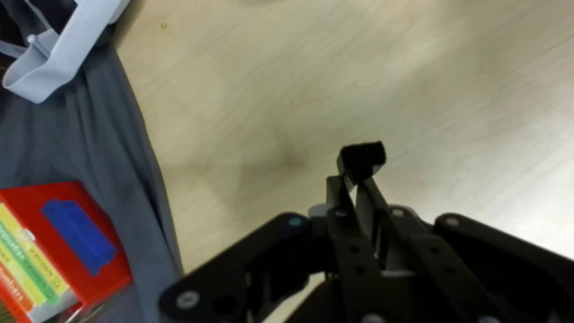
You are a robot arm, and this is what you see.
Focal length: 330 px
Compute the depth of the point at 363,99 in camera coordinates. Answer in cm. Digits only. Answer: 33.0
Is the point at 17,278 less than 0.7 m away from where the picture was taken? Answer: Yep.
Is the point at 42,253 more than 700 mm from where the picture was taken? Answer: Nope.
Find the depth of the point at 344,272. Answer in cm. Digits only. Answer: 8.7
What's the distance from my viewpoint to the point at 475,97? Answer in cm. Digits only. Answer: 31.2
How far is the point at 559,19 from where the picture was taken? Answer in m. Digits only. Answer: 0.296
